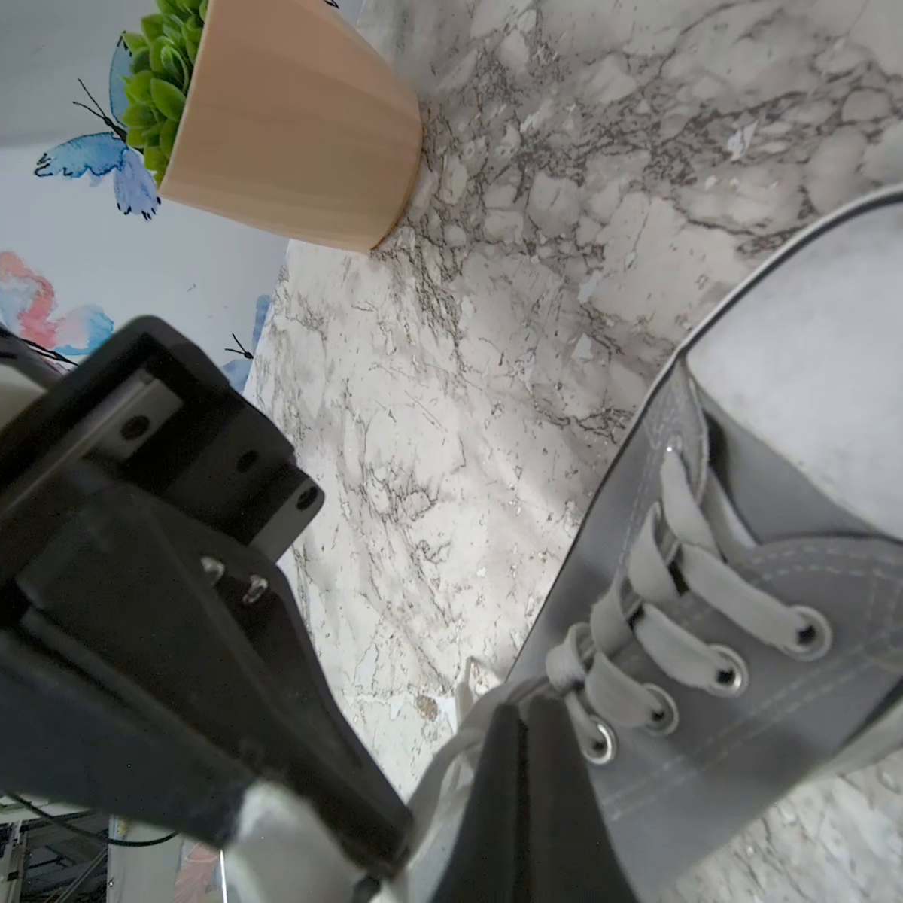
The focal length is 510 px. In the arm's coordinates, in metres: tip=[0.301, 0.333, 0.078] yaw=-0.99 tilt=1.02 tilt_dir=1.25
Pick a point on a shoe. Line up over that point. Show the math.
Shoe: pixel (865, 497)
Spot straight below the gripper: (590, 718)
Offset right in the picture ~ 0.055 m
Offset up in the picture ~ 0.039 m
Picture right, in the arm's axes = (cos(yaw), sin(yaw)) = (cos(-0.99), sin(-0.99)) = (0.549, -0.836)
Picture up, in the arm's axes = (-sin(yaw), cos(yaw)) = (0.836, 0.549)
Move = offset right * picture right + offset up * picture up = 0.055 * (0.549, -0.836) + 0.039 * (0.836, 0.549) = (0.063, -0.025) m
Goal = tip + move = (0.301, 0.333) + (0.063, -0.025) = (0.364, 0.308) m
Distance to move = sqrt(0.063**2 + (-0.025)**2) = 0.068 m
Already lined up (within 0.02 m)? 0.068 >= 0.02, so no
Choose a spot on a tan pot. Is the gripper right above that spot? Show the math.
Tan pot: pixel (298, 139)
Spot straight below the gripper: (590, 718)
Offset right in the picture ~ -0.165 m
Offset up in the picture ~ 0.243 m
Picture right, in the arm's axes = (cos(yaw), sin(yaw)) = (cos(-0.99), sin(-0.99)) = (0.549, -0.836)
Picture up, in the arm's axes = (-sin(yaw), cos(yaw)) = (0.836, 0.549)
Move = offset right * picture right + offset up * picture up = -0.165 * (0.549, -0.836) + 0.243 * (0.836, 0.549) = (0.113, 0.271) m
Goal = tip + move = (0.301, 0.333) + (0.113, 0.271) = (0.414, 0.604) m
Distance to move = sqrt(0.113**2 + 0.271**2) = 0.294 m
Lined up (within 0.02 m)? 0.294 >= 0.02, so no
